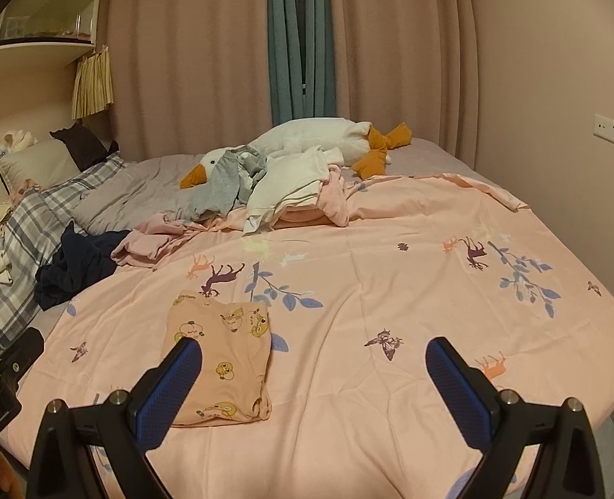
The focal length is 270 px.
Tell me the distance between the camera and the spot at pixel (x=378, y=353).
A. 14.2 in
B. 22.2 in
A
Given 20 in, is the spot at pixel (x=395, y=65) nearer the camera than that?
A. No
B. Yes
A
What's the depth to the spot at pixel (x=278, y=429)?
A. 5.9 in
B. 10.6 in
B
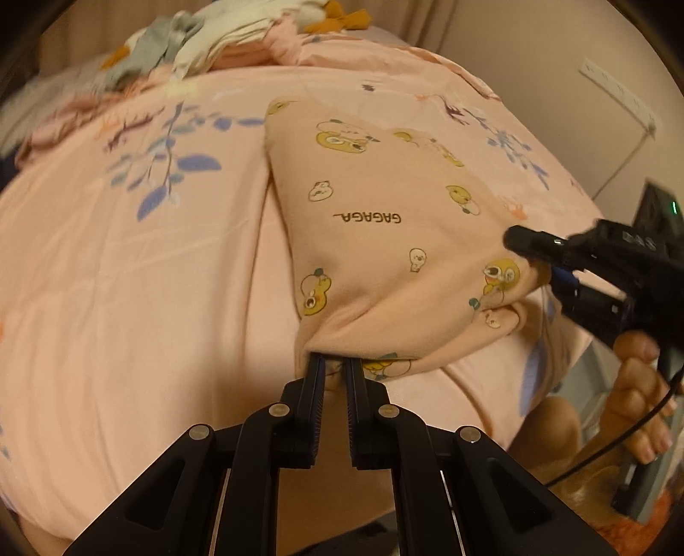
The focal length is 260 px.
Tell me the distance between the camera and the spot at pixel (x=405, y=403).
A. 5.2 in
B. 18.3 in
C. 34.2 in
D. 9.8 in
A
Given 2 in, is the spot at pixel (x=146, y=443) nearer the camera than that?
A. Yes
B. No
B
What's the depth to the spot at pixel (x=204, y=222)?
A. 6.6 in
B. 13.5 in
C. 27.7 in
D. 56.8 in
A
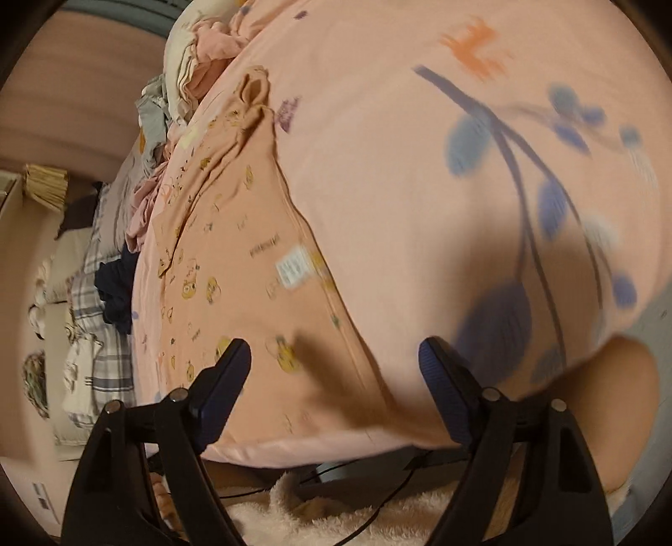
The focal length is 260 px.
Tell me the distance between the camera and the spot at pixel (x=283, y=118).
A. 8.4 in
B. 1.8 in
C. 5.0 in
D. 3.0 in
A
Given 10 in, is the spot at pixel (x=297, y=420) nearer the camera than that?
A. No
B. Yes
B
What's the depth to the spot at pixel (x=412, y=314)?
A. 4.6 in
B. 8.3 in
A
